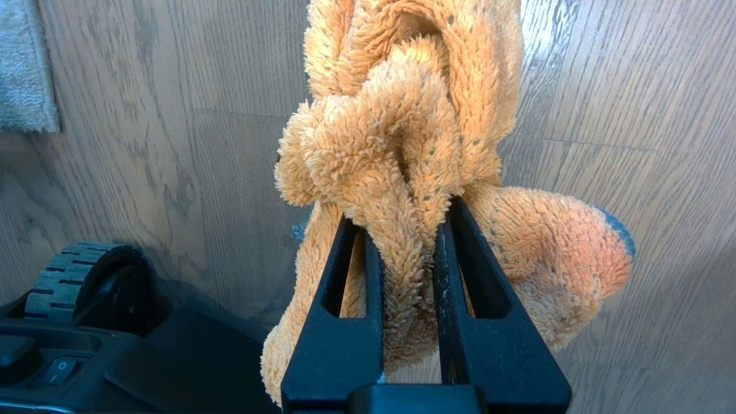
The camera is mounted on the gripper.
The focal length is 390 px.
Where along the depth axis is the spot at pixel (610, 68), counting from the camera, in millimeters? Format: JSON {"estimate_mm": 396}
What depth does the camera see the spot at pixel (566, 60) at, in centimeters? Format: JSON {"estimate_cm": 39.5}
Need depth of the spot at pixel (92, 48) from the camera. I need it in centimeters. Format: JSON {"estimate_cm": 40.7}
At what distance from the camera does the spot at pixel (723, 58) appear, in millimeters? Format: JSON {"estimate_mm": 388}
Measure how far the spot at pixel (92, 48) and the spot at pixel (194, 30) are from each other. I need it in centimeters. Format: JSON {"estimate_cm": 11.3}
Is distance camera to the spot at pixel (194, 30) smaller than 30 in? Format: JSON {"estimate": true}
